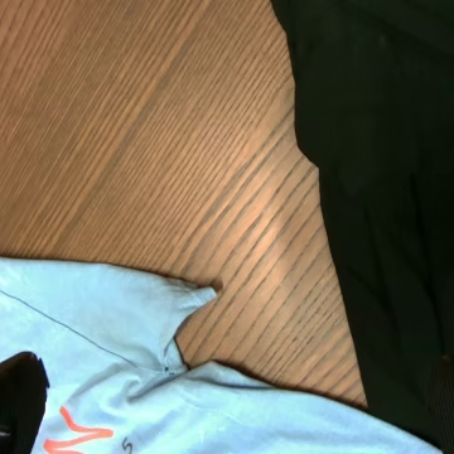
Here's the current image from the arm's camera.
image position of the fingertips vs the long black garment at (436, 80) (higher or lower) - lower
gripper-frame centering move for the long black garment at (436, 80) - right: 121 mm, up: 49 mm
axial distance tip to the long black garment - 190 mm
